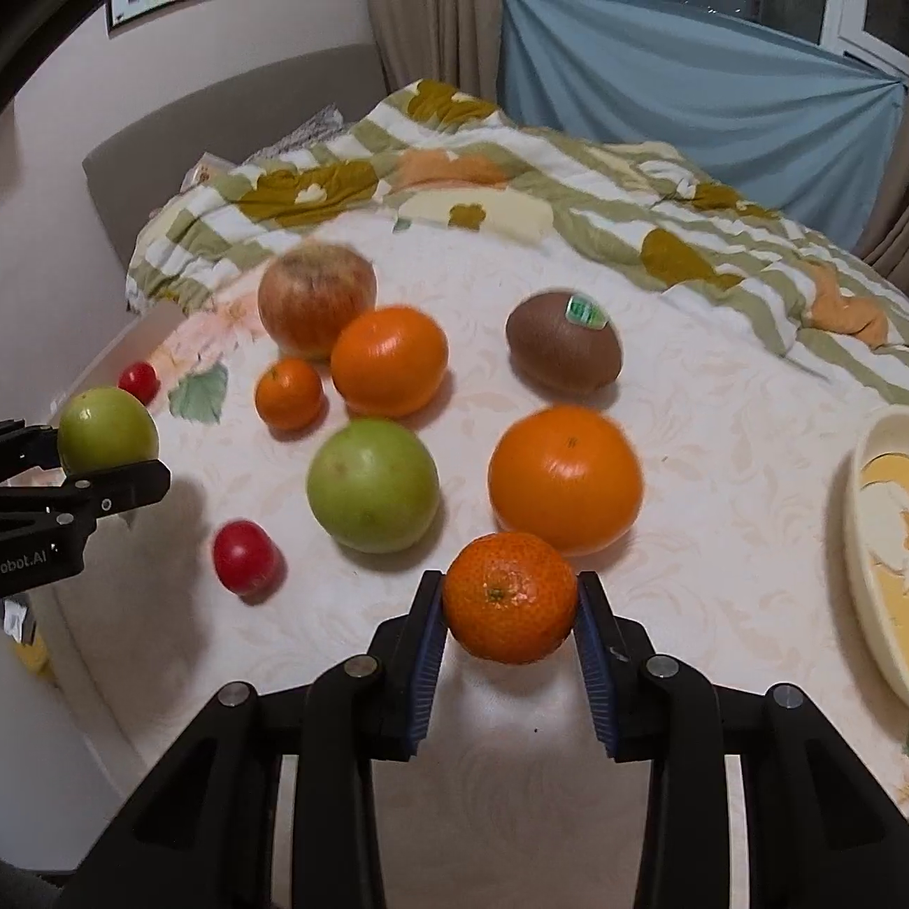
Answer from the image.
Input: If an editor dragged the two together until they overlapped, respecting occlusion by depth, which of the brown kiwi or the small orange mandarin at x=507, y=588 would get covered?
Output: the brown kiwi
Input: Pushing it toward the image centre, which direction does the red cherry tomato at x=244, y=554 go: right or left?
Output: right
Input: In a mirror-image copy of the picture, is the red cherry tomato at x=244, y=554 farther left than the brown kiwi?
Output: no
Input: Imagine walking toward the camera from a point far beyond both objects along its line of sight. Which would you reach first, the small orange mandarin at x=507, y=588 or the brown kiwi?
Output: the brown kiwi
